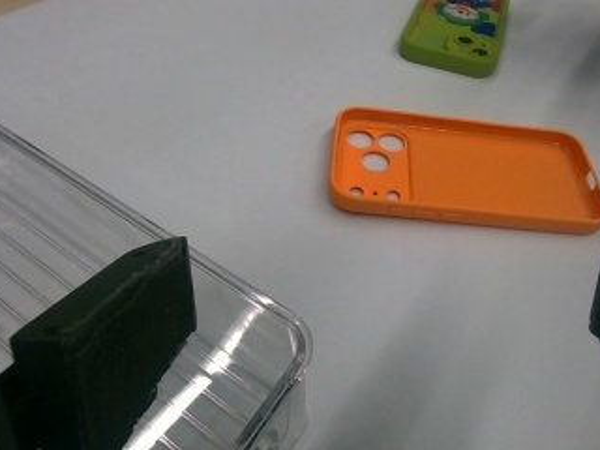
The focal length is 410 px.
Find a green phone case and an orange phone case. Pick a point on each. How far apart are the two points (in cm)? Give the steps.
Green phone case: pixel (456, 30), depth ≈ 32.3 cm
Orange phone case: pixel (469, 173), depth ≈ 23.6 cm
Difference in the image plane ≈ 12.6 cm
Depth difference = 32.3 − 23.6 = 8.7 cm
Distance = √(difference in the image plane² + depth difference²) = √(12.6² + 8.7²) = 15.3 cm
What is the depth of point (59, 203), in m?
0.204
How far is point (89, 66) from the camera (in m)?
0.276
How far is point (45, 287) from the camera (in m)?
0.175
